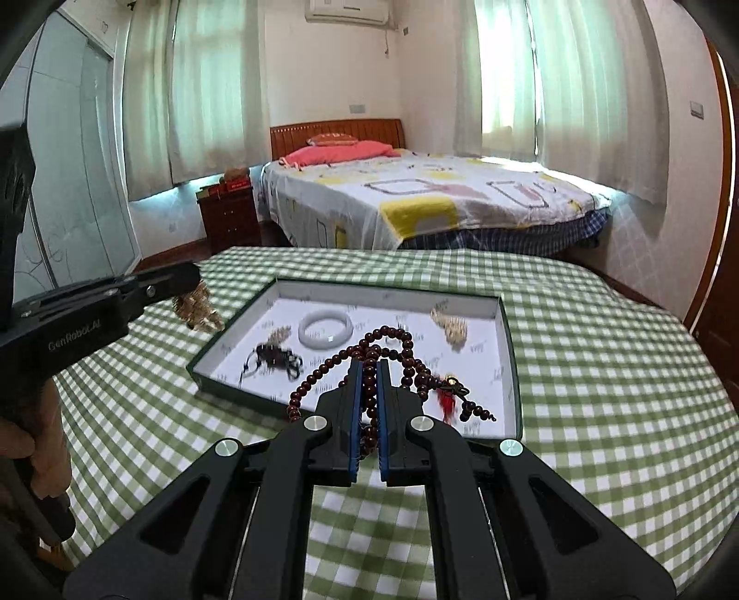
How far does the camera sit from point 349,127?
2393mm

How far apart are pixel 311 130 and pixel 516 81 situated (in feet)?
5.862

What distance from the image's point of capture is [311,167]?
1833 mm

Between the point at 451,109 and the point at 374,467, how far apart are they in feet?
8.434

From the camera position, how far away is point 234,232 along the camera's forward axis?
81.37 inches

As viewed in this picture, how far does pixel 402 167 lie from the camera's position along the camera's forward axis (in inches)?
54.26

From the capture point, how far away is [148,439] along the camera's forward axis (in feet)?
0.681

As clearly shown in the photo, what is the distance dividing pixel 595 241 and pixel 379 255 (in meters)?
1.463

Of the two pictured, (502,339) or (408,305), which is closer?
(502,339)

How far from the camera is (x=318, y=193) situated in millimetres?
963

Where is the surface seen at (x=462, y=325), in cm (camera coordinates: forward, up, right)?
(32.0, -3.2, 10.8)

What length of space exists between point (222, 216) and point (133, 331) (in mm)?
1877

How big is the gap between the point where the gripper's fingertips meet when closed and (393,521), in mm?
132

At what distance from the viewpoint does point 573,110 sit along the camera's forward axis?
40.11 inches

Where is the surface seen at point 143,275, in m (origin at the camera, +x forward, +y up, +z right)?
(0.112, 0.011, -0.115)

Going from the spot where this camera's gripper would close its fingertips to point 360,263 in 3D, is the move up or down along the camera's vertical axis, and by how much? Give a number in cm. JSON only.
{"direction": "up", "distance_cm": 10.3}

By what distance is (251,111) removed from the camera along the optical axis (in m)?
1.889

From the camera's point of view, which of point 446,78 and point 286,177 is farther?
point 446,78

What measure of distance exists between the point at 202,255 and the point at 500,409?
242.2cm

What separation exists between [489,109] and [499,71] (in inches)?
12.43

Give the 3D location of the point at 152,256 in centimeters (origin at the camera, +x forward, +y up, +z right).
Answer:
(206.2, 38.6, -201.4)

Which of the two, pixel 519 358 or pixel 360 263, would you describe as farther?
pixel 360 263

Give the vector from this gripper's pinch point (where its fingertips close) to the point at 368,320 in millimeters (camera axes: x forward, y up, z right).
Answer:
(244, 8, -2)

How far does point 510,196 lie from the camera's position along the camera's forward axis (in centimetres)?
90.2

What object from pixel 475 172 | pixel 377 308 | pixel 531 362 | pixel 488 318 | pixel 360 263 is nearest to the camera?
pixel 531 362

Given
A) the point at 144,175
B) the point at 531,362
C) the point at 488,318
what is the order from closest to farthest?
the point at 531,362, the point at 488,318, the point at 144,175

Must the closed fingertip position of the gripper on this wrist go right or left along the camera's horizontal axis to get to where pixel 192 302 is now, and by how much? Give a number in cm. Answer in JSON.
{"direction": "left", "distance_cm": 10.9}
